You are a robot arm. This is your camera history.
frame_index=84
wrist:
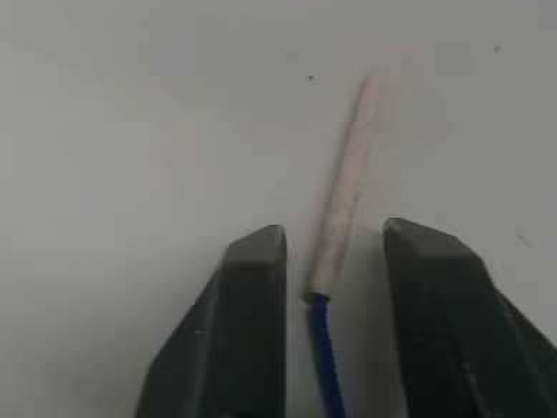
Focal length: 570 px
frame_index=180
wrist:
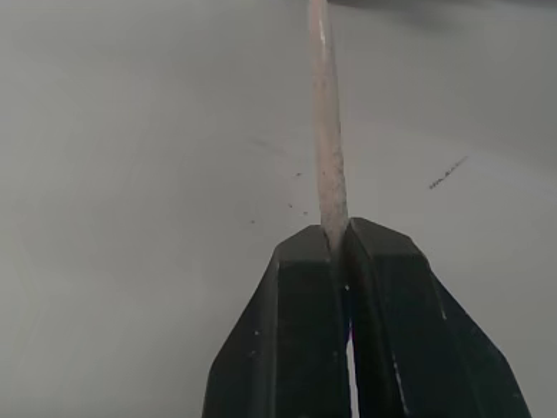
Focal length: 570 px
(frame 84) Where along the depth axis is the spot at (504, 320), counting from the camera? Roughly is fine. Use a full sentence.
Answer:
Measured from the camera, the spot at (504, 320) is 66 millimetres away.
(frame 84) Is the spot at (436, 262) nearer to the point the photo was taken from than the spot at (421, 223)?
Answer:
yep
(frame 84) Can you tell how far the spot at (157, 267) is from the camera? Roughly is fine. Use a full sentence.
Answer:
Seen from the camera, the spot at (157, 267) lies at a depth of 100 millimetres.
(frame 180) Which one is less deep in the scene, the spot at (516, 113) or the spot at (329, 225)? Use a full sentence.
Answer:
Of the spot at (516, 113) and the spot at (329, 225), the shallower in depth is the spot at (329, 225).
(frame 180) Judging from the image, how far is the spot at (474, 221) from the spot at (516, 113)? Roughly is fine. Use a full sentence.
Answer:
The distance separating the spot at (474, 221) and the spot at (516, 113) is roughly 46 millimetres.
